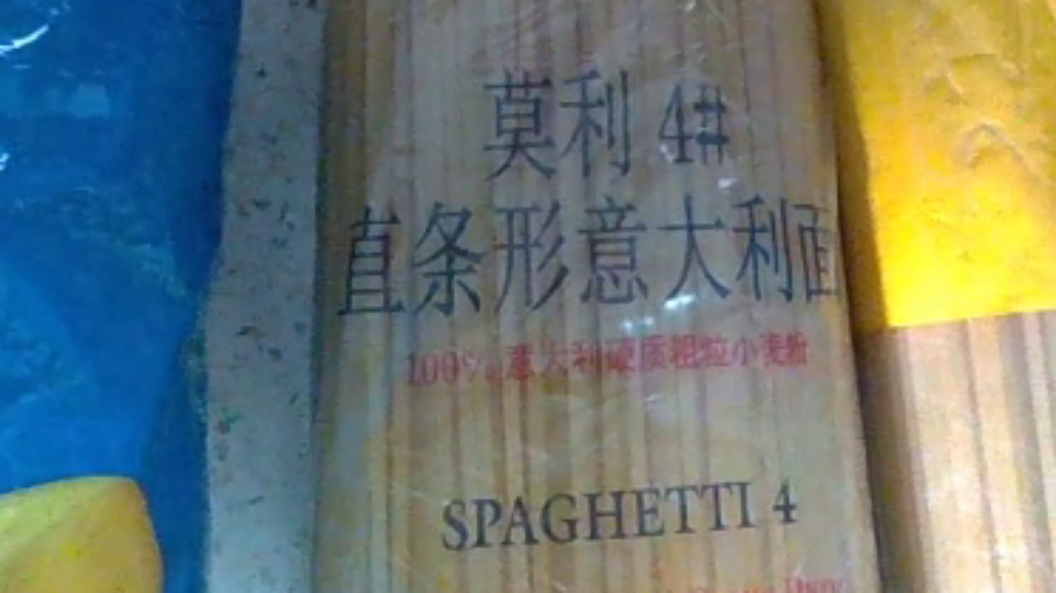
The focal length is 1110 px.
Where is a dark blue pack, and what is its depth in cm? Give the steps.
Location: (580, 171)
Edges: (325, 141), (830, 141)
Size in pixels = 830 - 325 = 505 px
Physical size ~ 7.1 cm
Distance from the camera = focal length * physical size / size in pixels = 1110 * 7.1 / 505 = 15.6 cm
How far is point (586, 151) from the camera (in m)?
0.147
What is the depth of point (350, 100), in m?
0.150
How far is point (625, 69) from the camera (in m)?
0.151
